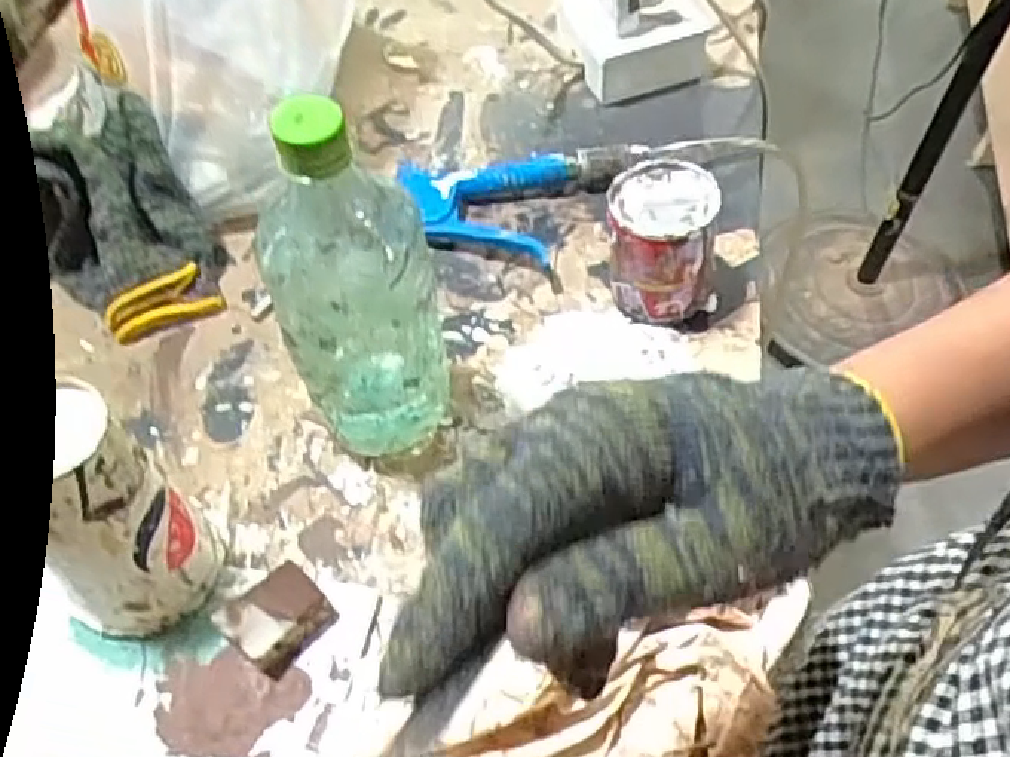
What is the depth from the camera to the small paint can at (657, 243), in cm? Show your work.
Edge pixels: (664, 158), (664, 326)
Actual span parallel to the image plane ≈ 10.5 cm
Span in the image = 326 − 158 = 168 px
Focal length ≈ 920 px
Distance = focal length × actual span / span in the image = 920 × 10.5 / 168 = 57.5 cm
